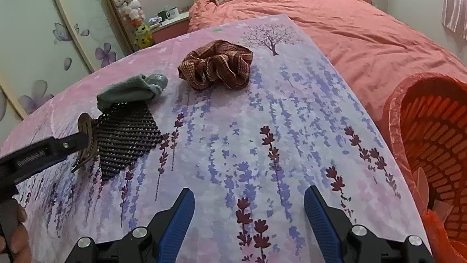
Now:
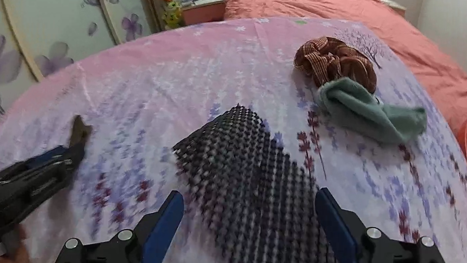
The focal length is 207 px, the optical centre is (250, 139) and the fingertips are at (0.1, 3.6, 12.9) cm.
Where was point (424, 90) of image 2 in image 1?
[329, 65]
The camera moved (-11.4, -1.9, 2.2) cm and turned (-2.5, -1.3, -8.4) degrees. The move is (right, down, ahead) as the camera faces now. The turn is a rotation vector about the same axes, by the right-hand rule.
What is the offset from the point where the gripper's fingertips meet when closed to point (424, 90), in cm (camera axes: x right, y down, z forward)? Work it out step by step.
Match in image 1: (329, 65)
Lens distortion: too large to triangulate
Depth by eye ≈ 18.9 cm
Right of the camera ≈ 22.2 cm
Down from the camera ≈ -6.3 cm
Offset = (right, down, depth) - fingertips = (22.2, -6.3, 18.9) - (0.1, 3.6, 12.9) = (22.1, -9.9, 6.0) cm
Between the fingers? no
